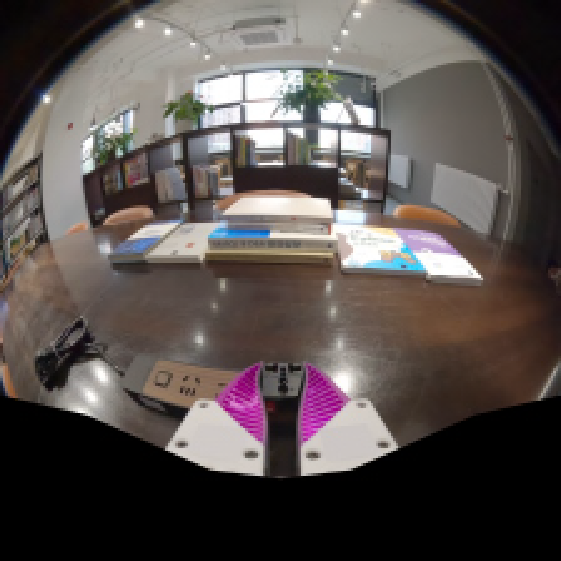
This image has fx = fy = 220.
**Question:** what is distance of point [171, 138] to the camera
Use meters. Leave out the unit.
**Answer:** 1.389

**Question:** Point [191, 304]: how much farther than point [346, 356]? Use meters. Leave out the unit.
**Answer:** 0.090

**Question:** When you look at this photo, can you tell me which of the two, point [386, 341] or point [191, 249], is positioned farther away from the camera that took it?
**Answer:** point [191, 249]

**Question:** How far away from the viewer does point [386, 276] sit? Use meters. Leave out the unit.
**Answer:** 0.405

